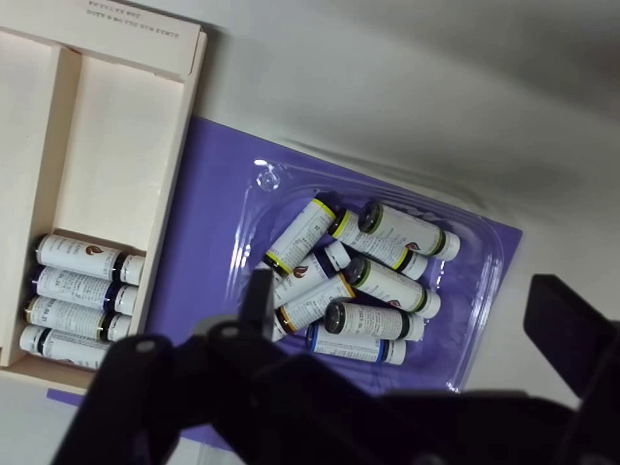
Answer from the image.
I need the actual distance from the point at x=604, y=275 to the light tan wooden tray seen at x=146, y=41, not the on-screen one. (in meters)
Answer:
0.400
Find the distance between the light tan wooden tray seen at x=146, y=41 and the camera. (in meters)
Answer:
0.323
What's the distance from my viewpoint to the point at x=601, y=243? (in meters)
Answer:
0.390
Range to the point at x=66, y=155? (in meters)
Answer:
0.359
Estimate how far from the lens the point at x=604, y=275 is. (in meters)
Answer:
0.395
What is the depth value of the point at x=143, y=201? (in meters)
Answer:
0.366
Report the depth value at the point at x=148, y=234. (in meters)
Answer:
0.371
